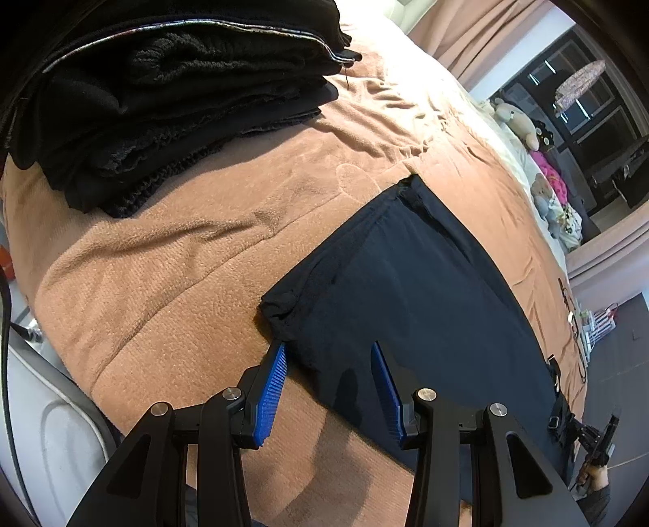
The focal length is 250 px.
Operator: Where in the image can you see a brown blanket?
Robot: x=170, y=284
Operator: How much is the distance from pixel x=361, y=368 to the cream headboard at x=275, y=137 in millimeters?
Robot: not found
